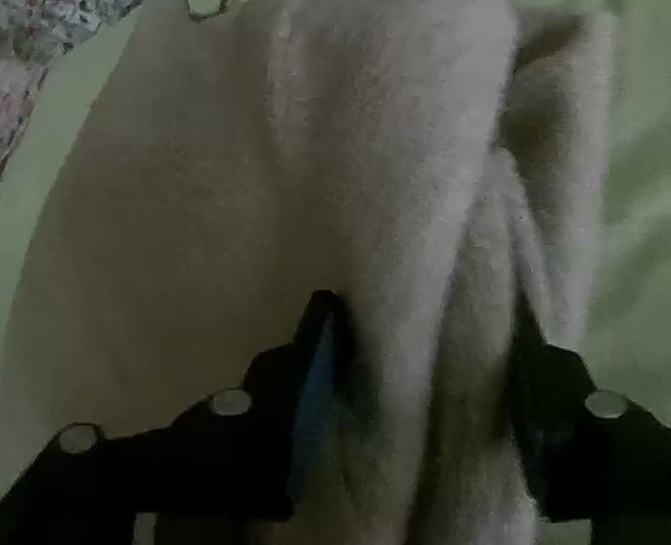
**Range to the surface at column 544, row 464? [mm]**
77 mm

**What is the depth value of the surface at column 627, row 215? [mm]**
128 mm

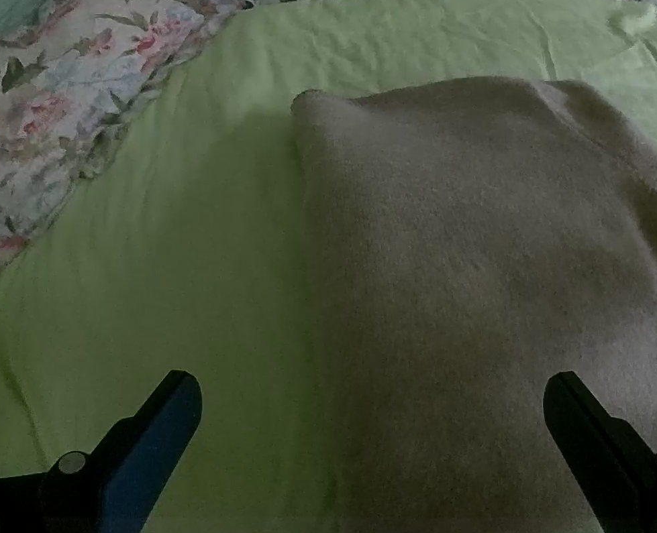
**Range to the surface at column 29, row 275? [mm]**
312 mm

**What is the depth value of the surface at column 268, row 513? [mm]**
178 mm

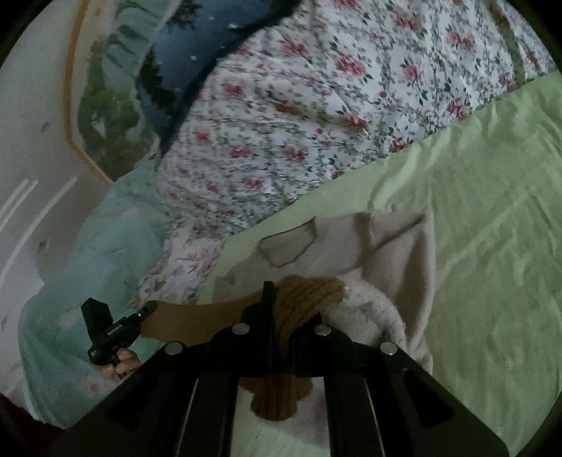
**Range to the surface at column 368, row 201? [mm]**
325 mm

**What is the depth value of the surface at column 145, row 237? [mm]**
679 mm

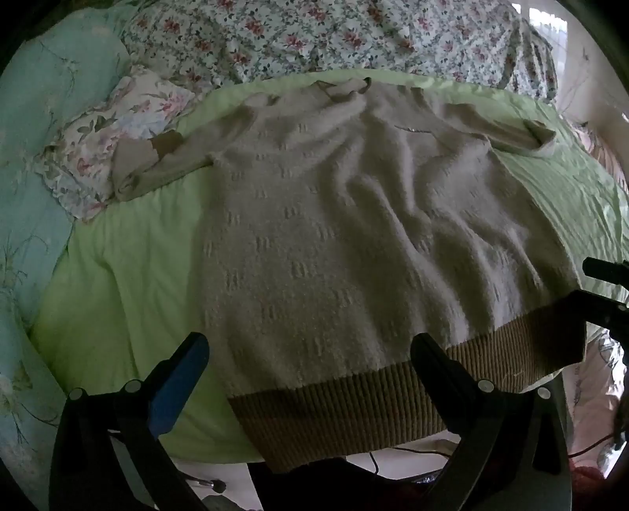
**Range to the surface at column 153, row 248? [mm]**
261 mm

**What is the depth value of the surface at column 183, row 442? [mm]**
153 mm

